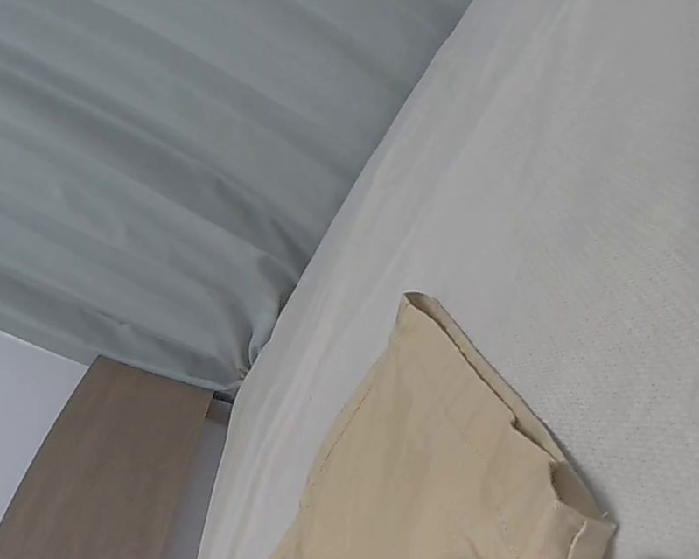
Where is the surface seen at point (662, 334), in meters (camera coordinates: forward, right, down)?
(0.106, 0.086, 0.014)

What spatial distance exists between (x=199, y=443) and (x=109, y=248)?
0.601 m

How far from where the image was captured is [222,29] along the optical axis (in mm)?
963

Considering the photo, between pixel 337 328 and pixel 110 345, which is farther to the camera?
pixel 110 345

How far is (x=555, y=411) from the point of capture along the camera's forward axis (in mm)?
136

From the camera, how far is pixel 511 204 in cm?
24.2

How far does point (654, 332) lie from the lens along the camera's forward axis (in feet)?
0.358

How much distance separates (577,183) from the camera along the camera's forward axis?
187 millimetres

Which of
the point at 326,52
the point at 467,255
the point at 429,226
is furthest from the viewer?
the point at 326,52

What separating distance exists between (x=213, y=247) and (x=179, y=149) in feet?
0.856

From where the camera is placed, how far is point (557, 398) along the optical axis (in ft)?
0.450

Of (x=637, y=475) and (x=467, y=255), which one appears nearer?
(x=637, y=475)

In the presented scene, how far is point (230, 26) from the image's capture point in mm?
960

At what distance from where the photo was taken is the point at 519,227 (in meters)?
0.221

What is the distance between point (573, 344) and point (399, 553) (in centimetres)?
12.4

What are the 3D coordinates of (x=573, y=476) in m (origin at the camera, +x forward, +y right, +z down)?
(0.109, 0.061, 0.055)

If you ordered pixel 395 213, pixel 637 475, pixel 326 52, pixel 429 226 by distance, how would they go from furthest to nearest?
pixel 326 52, pixel 395 213, pixel 429 226, pixel 637 475

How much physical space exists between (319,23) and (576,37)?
0.819m

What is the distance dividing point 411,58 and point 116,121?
2.352 feet

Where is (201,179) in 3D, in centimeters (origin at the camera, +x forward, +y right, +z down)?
(118.2, -38.3, -25.7)

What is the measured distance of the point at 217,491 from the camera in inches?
41.01

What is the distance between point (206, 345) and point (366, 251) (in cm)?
96.9
